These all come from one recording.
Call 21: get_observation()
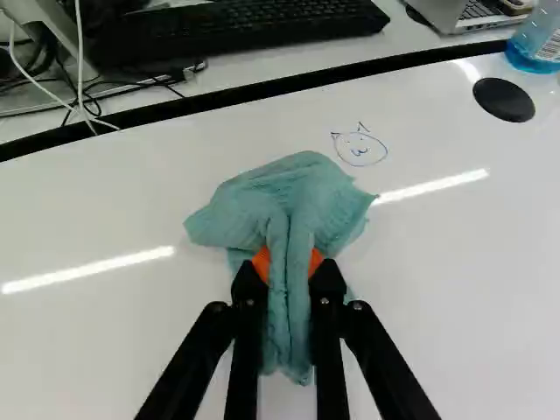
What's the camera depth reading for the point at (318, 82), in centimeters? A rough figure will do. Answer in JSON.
{"value_cm": 31}

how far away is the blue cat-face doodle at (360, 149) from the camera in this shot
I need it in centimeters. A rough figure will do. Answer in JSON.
{"value_cm": 26}

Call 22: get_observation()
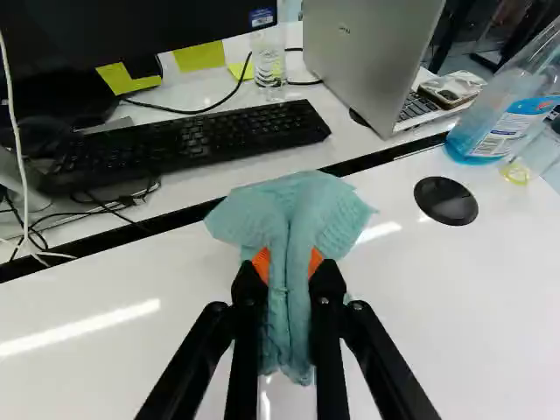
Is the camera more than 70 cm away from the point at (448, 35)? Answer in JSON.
{"value": true}

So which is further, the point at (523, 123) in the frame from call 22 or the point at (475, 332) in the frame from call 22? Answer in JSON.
{"value": "point at (523, 123) in the frame from call 22"}

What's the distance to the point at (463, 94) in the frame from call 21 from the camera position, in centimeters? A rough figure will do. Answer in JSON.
{"value_cm": 30}

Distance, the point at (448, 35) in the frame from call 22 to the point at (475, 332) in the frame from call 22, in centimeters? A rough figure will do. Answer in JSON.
{"value_cm": 242}

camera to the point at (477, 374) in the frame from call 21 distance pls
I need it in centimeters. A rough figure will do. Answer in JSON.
{"value_cm": 17}

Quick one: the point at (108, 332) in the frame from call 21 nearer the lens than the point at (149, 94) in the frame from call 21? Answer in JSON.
{"value": true}

